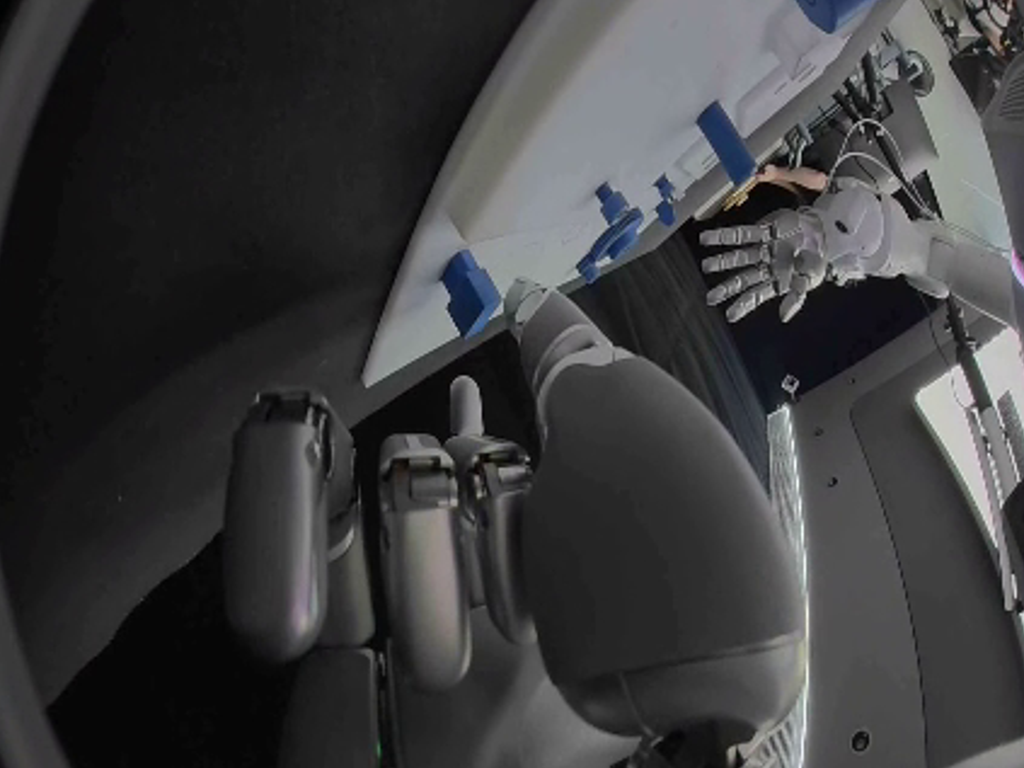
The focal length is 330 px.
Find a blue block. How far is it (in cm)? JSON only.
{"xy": [475, 296], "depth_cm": 12.9}
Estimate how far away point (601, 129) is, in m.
0.093
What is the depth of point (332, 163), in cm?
6.1
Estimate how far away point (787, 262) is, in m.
0.374
